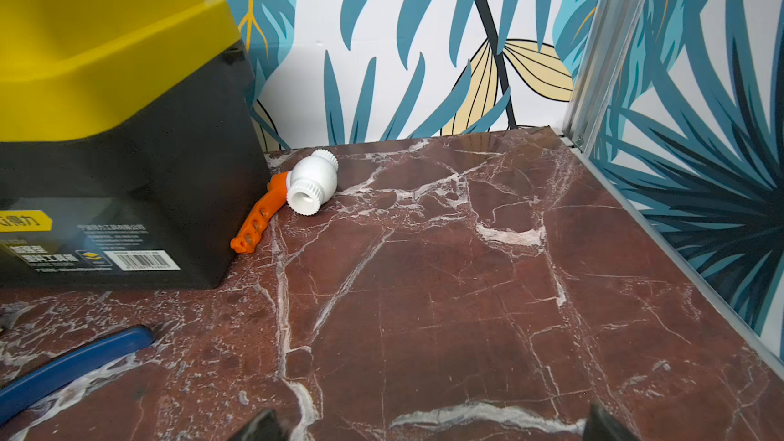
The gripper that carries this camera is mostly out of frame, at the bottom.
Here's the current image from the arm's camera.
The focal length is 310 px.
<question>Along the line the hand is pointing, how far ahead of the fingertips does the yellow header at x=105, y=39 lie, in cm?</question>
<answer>Only counting the approach direction, the yellow header at x=105, y=39 is forward of the fingertip plane by 11.6 cm.</answer>
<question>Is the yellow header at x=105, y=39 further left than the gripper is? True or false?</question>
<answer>true</answer>
